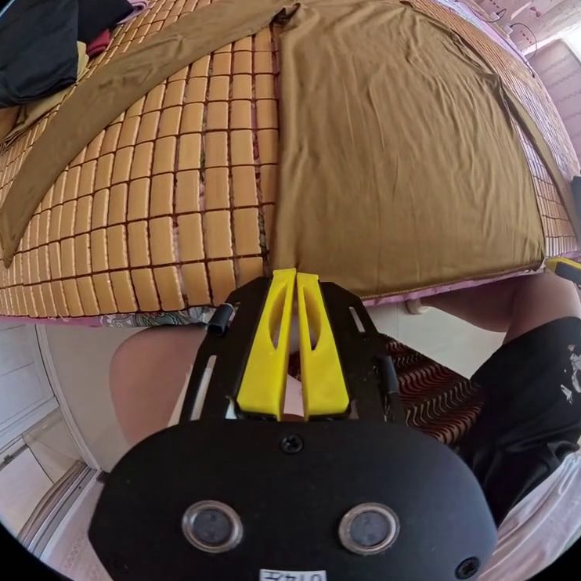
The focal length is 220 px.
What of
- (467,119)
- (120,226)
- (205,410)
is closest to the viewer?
(205,410)

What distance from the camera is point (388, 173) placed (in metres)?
0.198

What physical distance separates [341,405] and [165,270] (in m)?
0.182

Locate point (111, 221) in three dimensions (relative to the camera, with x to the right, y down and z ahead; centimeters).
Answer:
(-17.9, -6.3, 17.0)

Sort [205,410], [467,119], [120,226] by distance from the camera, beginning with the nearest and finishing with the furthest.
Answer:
[205,410]
[120,226]
[467,119]

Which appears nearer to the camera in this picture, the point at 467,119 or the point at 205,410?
the point at 205,410

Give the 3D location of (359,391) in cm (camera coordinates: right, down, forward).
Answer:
(2.2, 3.3, 6.6)

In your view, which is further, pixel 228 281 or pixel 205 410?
pixel 228 281

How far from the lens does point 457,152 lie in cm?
20.6

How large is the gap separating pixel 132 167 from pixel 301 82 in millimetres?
205

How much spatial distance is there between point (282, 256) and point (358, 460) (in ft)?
0.533

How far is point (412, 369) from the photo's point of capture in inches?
18.11

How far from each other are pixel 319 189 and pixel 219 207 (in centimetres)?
9.3

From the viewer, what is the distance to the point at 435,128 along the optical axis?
0.201 metres

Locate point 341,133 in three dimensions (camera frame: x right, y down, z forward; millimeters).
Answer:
(51, -162, 189)

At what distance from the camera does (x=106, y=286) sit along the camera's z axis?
0.178 m

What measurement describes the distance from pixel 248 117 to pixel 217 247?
0.139 m

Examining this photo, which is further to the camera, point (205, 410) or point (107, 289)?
point (107, 289)

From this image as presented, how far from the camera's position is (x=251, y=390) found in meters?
0.067

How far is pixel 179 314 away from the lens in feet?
0.649

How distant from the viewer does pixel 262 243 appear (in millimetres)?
192

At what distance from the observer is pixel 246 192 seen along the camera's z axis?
7.27 inches

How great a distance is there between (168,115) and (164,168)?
0.069 metres
